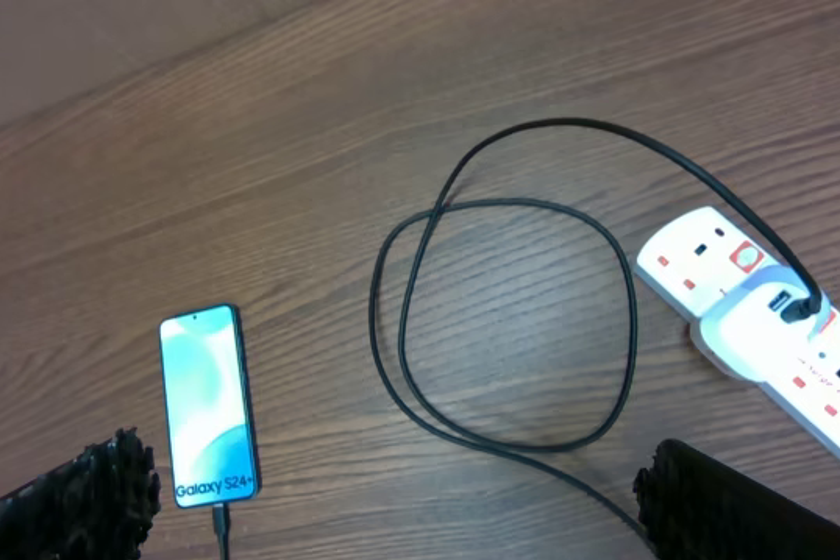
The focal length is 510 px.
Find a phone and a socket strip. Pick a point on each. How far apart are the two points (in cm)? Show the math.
Phone: at (202, 350), depth ≈ 42.8 cm
Socket strip: at (837, 382), depth ≈ 30.5 cm
Offset across the image ≈ 43.5 cm
Depth offset = 42.8 − 30.5 = 12.3 cm
Total distance = √(offset across the image² + depth offset²) = √(43.5² + 12.3²) = 45.2 cm
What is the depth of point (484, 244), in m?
0.397
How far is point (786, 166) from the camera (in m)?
0.357
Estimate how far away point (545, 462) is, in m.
0.360
